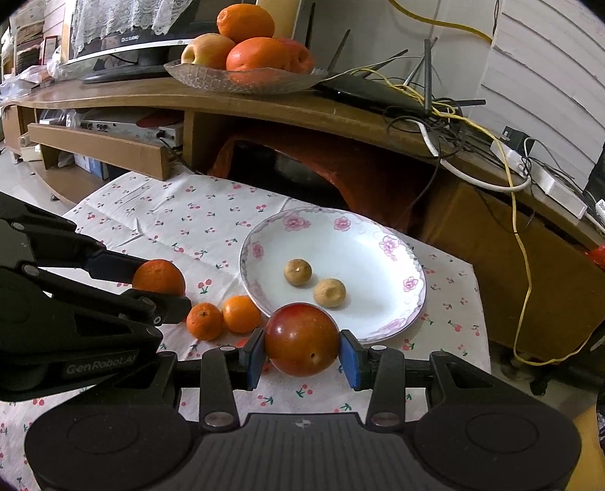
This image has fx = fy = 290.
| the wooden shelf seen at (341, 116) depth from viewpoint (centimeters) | 32 |
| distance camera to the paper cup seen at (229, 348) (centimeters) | No paper cup in view. |
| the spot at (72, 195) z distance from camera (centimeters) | 56 |
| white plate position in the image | (364, 231) |
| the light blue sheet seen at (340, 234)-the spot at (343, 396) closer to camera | No light blue sheet in this image. |
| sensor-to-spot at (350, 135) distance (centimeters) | 34 |
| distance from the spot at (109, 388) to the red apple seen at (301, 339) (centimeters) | 9 |
